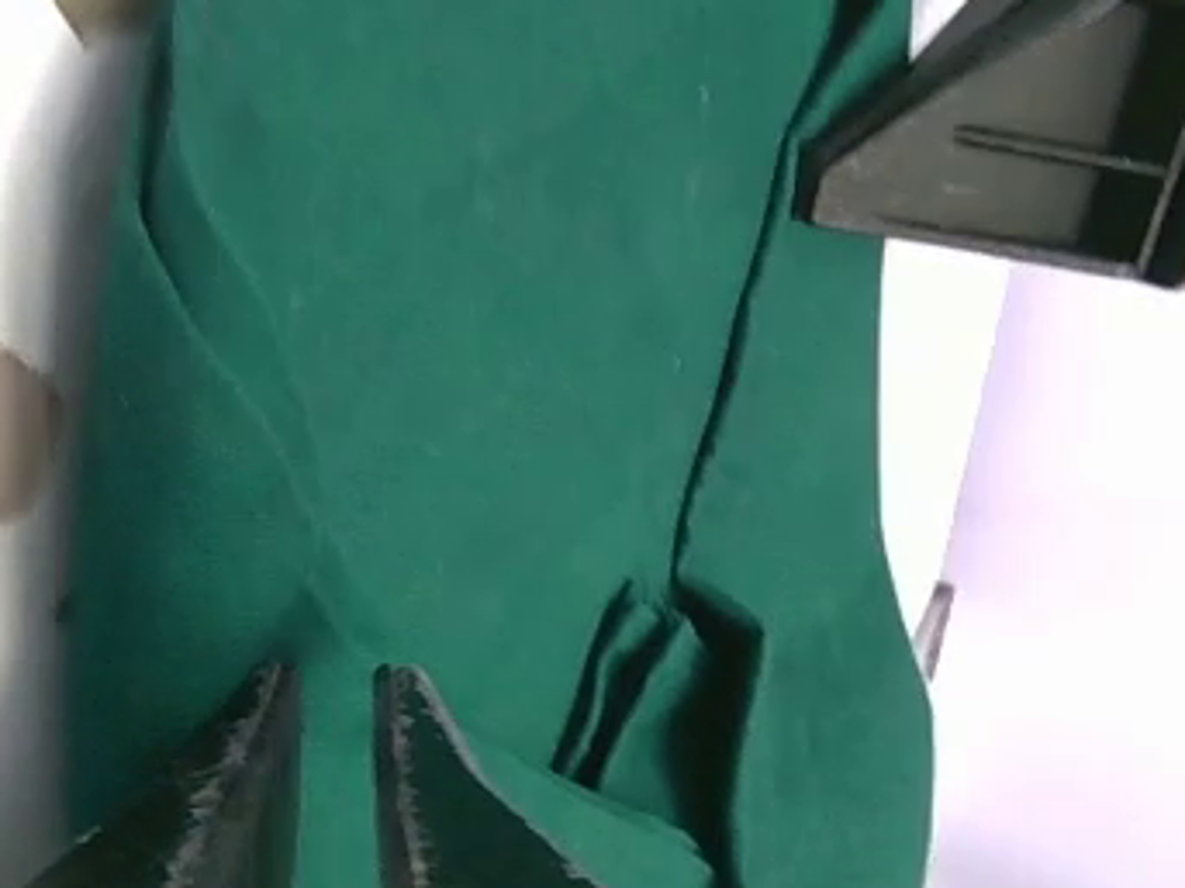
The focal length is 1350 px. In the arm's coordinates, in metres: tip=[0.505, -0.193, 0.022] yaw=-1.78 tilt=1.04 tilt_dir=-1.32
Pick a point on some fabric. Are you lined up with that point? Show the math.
Fabric: pixel (481, 388)
Where the gripper would land, going straight down: (281, 654)
Gap right in the picture ≈ 0.046 m
Gap up in the picture ≈ 0.016 m
Picture right, in the arm's axes = (cos(yaw), sin(yaw)) = (cos(-1.78), sin(-1.78)) = (-0.208, -0.978)
Picture up, in the arm's axes = (-sin(yaw), cos(yaw)) = (0.978, -0.208)
Move = gap right × picture right + gap up × picture up = 0.046 × (-0.208, -0.978) + 0.016 × (0.978, -0.208) = (0.006, -0.048) m
Target = tip + move = (0.505, -0.193) + (0.006, -0.048) = (0.511, -0.241) m
Distance to move = √(0.006² + (-0.048)²) = 0.048 m
Lined up (within 0.02 m)? 0.048 ≥ 0.02, so no
